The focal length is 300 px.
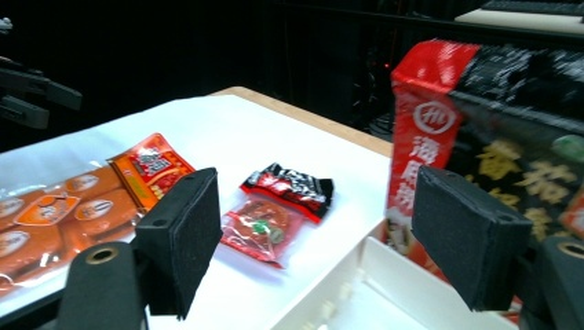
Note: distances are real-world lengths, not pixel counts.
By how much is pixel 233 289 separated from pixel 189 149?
281mm

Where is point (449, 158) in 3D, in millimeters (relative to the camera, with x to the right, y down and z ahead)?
(108, -4, 204)

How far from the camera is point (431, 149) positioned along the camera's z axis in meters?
0.21

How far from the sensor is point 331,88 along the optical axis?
5.701ft

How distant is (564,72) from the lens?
138 millimetres

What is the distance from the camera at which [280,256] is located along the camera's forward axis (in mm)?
309

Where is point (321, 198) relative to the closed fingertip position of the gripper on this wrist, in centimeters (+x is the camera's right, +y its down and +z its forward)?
(2.9, 3.6, 26.1)

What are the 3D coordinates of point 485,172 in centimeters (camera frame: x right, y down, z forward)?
(12.1, 0.5, 18.5)

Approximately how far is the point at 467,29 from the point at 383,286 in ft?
3.16

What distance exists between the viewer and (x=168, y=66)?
1.28 meters

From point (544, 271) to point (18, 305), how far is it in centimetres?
38.5

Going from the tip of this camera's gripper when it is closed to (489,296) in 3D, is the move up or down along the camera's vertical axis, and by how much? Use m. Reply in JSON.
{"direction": "down", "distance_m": 0.025}

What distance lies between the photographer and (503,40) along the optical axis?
2.862 ft

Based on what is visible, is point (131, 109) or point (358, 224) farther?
point (131, 109)

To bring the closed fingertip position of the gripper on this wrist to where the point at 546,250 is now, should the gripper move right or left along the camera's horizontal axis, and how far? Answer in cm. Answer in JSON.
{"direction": "right", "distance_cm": 4.4}

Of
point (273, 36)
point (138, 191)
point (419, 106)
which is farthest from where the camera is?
point (273, 36)

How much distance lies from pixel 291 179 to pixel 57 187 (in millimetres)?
302

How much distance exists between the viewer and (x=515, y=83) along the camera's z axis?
0.15 m

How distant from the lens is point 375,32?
6.195 ft

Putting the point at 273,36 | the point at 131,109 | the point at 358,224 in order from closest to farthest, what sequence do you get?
the point at 358,224
the point at 131,109
the point at 273,36

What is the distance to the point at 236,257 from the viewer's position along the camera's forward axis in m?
0.32

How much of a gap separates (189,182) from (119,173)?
38.4 centimetres

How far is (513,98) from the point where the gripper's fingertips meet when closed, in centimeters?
11.8

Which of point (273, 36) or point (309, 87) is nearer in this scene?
point (273, 36)

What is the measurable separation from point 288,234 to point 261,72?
1.39 meters

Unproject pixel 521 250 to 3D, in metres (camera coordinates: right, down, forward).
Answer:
(0.052, 0.020, 0.067)
